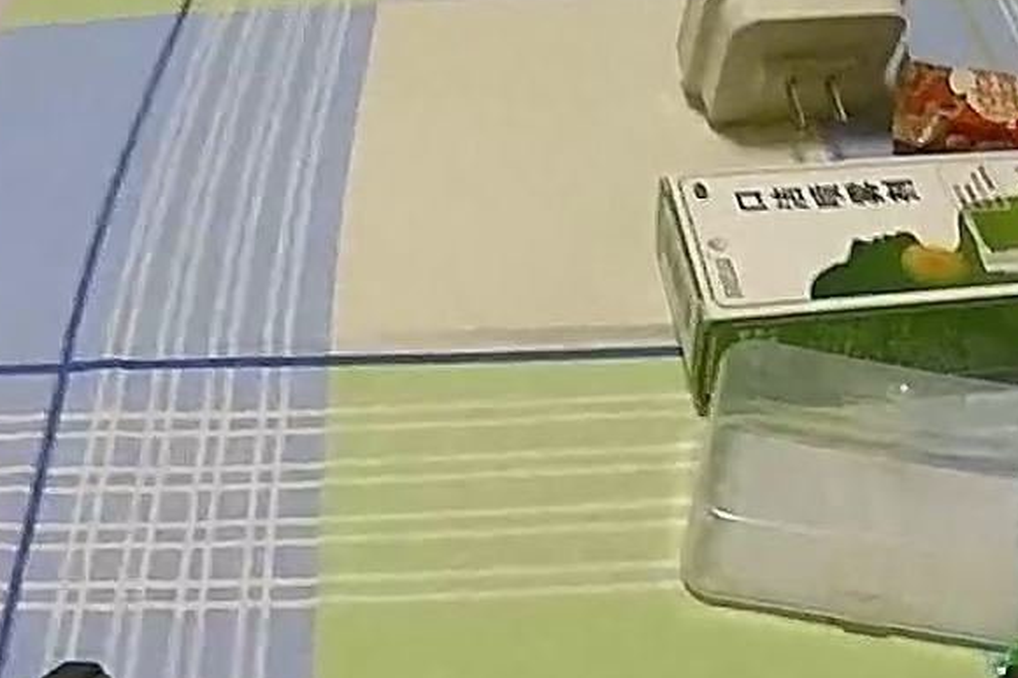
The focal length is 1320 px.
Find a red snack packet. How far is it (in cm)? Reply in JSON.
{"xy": [946, 109], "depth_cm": 38.8}
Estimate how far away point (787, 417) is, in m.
0.322
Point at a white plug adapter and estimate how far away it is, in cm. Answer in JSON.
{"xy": [790, 30], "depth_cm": 36.0}
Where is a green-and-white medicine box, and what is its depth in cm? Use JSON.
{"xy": [918, 260], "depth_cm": 31.7}
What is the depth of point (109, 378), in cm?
32.8
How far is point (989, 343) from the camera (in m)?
0.320
